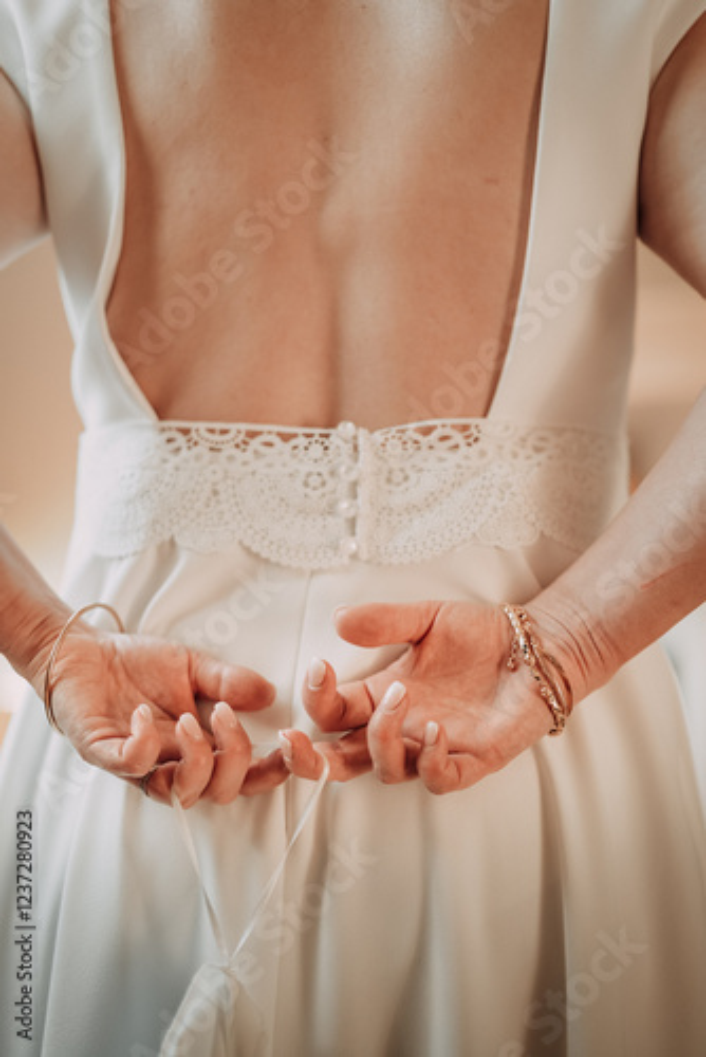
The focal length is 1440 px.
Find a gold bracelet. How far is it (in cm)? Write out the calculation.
Location: (56, 654)
Edge pixels: (47, 719), (94, 603)
Size in the image = √((94 - 47)² + (719 - 603)²) = 125 px
True size ≈ 6.4 cm
Depth = focal length · true size / size in the image = 1440 · 6.4 / 125 = 73.7 cm
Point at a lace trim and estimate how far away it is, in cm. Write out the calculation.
Location: (345, 487)
Edge pixels: (79, 491), (620, 487)
Size in the image = √((620 - 79)² + (491 - 487)²) = 541 px
True size ≈ 29.0 cm
Depth = focal length · true size / size in the image = 1440 · 29.0 / 541 = 77.2 cm
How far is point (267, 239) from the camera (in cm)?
79.9
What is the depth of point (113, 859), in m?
0.711
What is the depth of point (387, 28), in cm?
81.0
